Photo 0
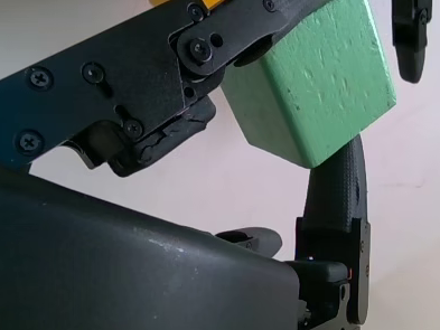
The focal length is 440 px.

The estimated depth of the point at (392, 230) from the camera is 0.65 meters.
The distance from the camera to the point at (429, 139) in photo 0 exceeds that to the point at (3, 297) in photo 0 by 0.52 meters.
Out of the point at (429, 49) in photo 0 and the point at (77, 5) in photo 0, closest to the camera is the point at (77, 5) in photo 0.
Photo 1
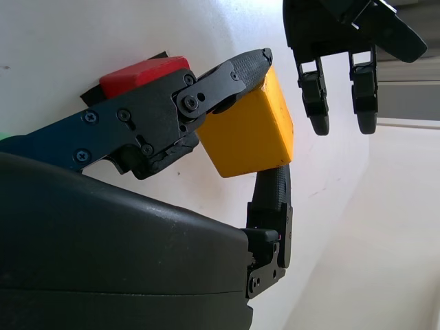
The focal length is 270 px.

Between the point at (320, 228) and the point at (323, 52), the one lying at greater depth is the point at (320, 228).
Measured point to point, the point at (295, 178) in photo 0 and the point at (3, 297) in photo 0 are 0.45 meters apart.
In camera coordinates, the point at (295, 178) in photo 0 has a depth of 0.49 meters.
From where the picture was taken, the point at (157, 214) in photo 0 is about 0.42 meters away.
